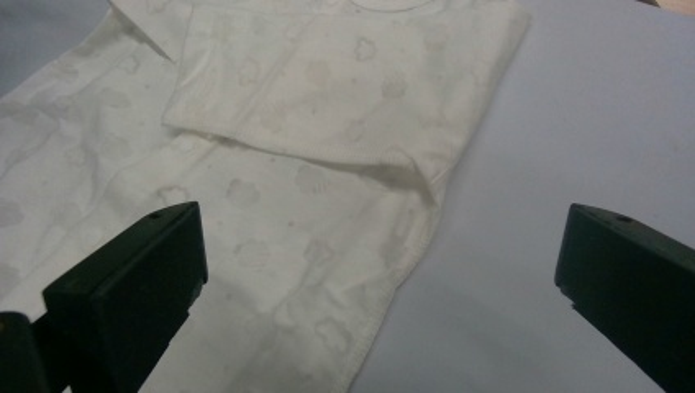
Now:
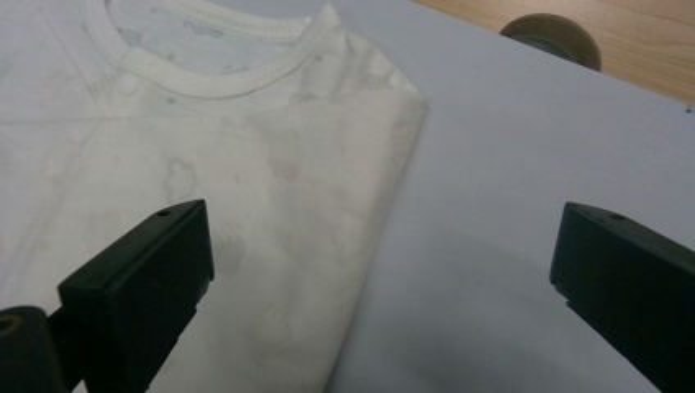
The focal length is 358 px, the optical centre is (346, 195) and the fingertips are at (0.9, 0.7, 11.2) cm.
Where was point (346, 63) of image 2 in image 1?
out of view
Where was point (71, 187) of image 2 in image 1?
[300, 45]
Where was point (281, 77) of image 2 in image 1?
[430, 1]
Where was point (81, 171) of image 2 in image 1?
[306, 37]
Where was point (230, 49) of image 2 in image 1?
out of view
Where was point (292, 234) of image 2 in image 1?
[441, 75]
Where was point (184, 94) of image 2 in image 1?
[366, 8]
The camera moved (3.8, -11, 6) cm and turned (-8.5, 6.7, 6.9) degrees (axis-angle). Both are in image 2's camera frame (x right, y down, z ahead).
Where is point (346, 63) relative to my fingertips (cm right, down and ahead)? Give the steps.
In image 1: out of view, so can't triangulate
Estimated depth ≈ 14.1 cm
Right of the camera = (x - centre x) * depth / focal length = (346 - 346) * 14.1 / 358 = 0.0 cm
Down from the camera = (y - centre y) * depth / focal length = (63 - 195) * 14.1 / 358 = -5.2 cm
From the fingertips = (right, down, depth) - fingertips = (0.0, -5.2, 14.1) - (0.9, 0.7, 11.2) = (-0.9, -5.9, 2.9) cm
Between the fingers? no
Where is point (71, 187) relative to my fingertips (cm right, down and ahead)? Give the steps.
In image 1: (300, 45)
Lens distortion: small
Corrected for the turn = (300, 45) rotated by (8.5, -6.7, -6.9) degrees = (228, -17)
Shift in y = -17 - 187 = -204 px
Pixels from centre = -17 - 195 = -212 px
Depth = (focal length * move down - pixels from centre * move ahead) / shift = (358 * (-11) - (-212) * 6) / (-204) = (-3938 - (-1272)) / (-204) = -2666 / (-204) = 13.1 cm
Right of the camera = (x - centre x) * depth / focal length = (71 - 346) * 13.1 / 358 = -10.1 cm
Down from the camera = (y - centre y) * depth / focal length = (187 - 195) * 13.1 / 358 = -0.3 cm
From the fingertips = (right, down, depth) - fingertips = (-10.1, -0.3, 13.1) - (0.9, 0.7, 11.2) = (-11.0, -1.0, 1.9) cm
Between the fingers? no
